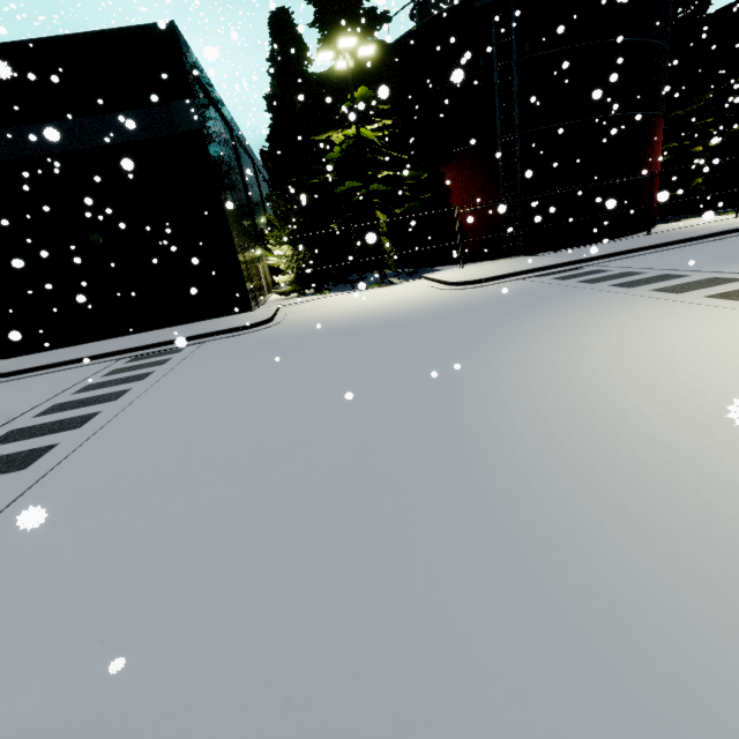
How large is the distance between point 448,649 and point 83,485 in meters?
5.04

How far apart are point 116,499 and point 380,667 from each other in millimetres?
3843

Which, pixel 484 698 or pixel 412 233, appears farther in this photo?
pixel 412 233

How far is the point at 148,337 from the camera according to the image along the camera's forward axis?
15000 millimetres

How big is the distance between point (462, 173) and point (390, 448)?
806 inches

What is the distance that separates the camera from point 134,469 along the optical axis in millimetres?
5086

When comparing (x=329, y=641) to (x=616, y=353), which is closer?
(x=329, y=641)

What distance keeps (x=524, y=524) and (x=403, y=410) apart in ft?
8.32

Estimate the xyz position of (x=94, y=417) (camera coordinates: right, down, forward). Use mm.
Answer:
(-5645, 982, 7574)

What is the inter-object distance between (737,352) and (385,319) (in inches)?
318

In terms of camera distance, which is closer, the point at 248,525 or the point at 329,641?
the point at 329,641

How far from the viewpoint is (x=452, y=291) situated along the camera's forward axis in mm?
14367

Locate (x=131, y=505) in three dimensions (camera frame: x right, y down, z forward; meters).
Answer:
(-2.76, 1.57, 4.27)

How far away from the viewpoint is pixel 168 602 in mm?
2910

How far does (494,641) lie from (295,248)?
68.8 ft

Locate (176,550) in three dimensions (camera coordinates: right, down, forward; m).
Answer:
(-1.80, 1.68, 3.43)

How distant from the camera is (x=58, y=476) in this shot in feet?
17.4

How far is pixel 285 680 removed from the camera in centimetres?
221

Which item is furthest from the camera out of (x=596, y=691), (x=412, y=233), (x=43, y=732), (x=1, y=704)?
(x=412, y=233)

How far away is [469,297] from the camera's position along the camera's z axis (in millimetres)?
12656

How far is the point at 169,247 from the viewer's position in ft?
52.9

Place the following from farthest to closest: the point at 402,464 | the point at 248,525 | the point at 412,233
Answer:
1. the point at 412,233
2. the point at 402,464
3. the point at 248,525

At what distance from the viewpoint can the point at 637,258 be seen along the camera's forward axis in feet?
46.6
